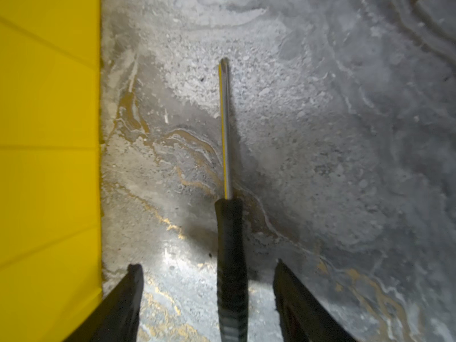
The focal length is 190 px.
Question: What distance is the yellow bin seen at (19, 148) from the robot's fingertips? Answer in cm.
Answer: 10.4

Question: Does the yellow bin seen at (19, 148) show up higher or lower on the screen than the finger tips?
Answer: higher

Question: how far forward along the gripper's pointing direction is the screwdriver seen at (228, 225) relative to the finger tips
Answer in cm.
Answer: 1.6

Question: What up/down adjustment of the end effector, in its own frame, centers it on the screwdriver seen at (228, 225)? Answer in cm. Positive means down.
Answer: -1.8

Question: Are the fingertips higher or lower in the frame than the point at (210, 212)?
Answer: lower

